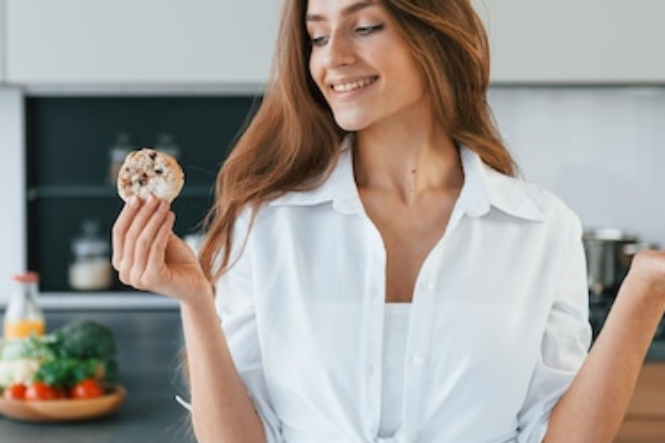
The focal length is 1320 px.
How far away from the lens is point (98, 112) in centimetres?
420

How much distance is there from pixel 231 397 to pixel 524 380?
374 millimetres

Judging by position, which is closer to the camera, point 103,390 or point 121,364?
point 103,390

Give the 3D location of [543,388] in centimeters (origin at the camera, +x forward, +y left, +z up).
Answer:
(172, -27, -22)

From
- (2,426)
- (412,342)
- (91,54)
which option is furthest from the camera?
(91,54)

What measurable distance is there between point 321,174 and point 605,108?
2623 mm

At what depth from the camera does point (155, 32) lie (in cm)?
376

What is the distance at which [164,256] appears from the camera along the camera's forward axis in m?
1.50

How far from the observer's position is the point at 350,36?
5.52 ft

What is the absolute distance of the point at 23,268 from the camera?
416 cm

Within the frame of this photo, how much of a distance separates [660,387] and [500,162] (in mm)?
1872

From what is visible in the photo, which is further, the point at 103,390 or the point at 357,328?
the point at 103,390

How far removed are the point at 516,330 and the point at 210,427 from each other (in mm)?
409

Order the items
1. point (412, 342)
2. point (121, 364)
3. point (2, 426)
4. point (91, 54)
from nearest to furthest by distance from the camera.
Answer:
point (412, 342) → point (2, 426) → point (121, 364) → point (91, 54)

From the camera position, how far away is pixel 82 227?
4.23m

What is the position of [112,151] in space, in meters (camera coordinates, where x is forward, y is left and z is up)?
(4.20, 0.71, 0.23)

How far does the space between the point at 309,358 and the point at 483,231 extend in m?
0.29

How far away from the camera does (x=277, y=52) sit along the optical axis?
1.79 m

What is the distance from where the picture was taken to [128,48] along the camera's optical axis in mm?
3756

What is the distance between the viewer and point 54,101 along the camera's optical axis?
4190mm

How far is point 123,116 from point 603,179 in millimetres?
1541

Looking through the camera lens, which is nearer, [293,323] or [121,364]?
[293,323]

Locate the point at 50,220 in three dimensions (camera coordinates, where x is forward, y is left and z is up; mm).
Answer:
(4231, 913, 3)
